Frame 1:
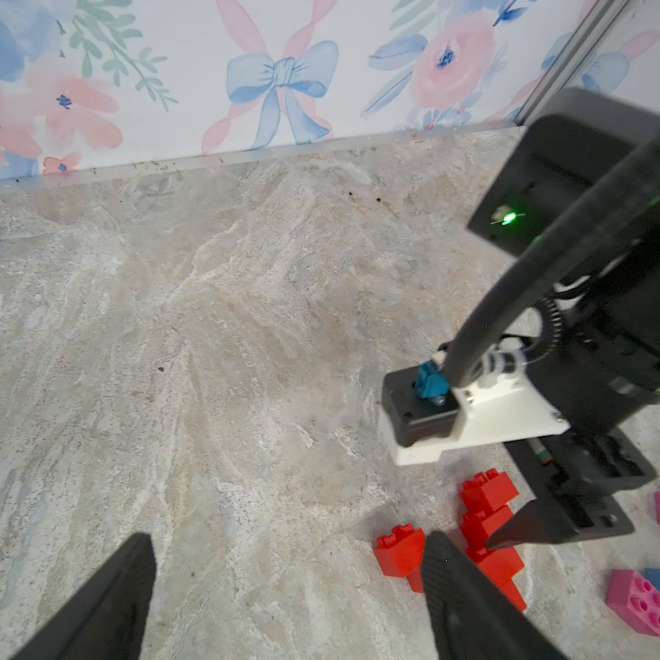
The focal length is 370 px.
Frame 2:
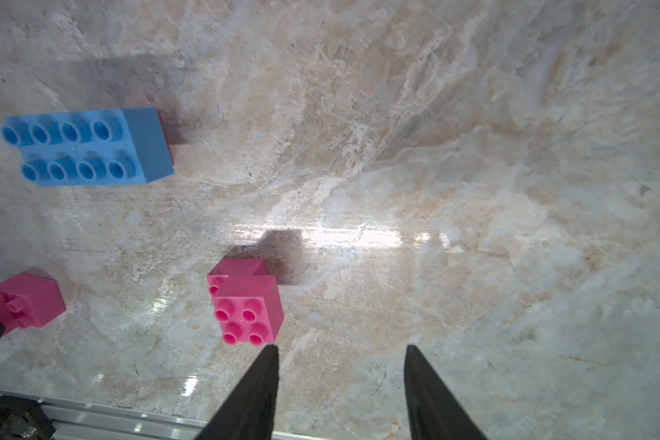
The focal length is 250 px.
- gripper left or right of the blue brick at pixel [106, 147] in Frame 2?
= right
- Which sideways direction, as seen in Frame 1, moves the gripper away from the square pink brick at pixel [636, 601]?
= left
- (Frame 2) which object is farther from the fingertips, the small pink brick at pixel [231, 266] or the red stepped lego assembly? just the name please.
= small pink brick
